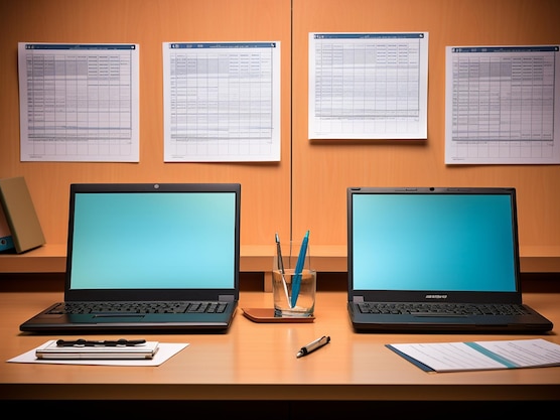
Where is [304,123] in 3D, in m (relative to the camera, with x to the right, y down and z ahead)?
(0.08, -0.26, 1.97)

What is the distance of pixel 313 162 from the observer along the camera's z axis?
1.98 metres

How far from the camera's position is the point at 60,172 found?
2.01 meters

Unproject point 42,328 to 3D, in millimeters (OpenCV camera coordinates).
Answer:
(-480, 241, 1315)

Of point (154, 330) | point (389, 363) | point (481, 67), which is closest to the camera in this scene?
point (389, 363)

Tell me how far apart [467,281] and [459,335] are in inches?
9.2

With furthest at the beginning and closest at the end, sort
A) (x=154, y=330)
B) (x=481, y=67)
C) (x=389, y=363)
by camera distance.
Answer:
(x=481, y=67) > (x=154, y=330) > (x=389, y=363)

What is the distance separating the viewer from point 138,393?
1.02 metres

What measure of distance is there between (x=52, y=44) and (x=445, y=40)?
1.19 metres

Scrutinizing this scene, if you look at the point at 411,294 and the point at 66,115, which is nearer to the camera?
the point at 411,294

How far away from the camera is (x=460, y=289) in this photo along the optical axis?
1.51 metres

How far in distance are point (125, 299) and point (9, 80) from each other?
2.95 feet

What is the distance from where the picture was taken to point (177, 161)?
1987 mm

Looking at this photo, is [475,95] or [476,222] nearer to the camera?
[476,222]

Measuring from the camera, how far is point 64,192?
2014 mm

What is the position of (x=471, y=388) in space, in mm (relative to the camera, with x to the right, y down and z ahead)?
(302, 280, 1011)

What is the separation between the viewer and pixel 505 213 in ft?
5.09

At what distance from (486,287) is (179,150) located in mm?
995

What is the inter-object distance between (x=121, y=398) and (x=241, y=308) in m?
0.59

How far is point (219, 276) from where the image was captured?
5.08ft

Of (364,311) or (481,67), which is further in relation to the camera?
(481,67)

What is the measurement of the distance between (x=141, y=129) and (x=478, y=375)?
1.31 metres

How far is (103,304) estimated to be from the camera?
4.89ft
